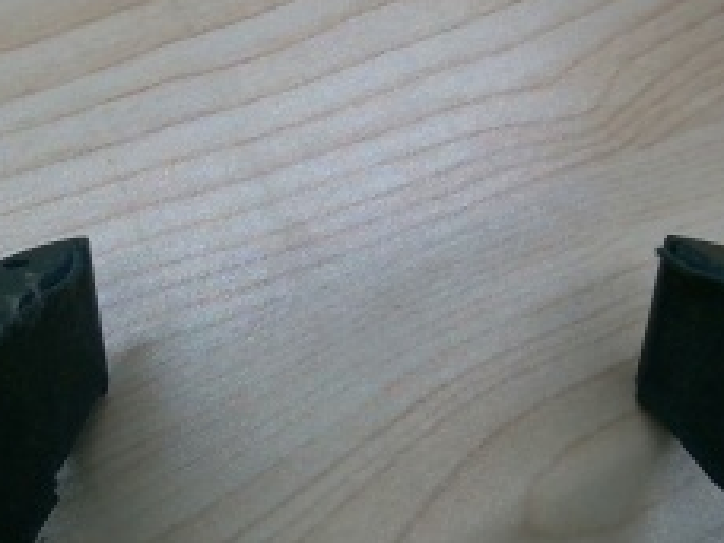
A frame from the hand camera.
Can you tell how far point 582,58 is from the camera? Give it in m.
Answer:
0.128
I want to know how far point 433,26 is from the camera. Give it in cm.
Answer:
12.9
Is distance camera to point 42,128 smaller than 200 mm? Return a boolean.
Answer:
true
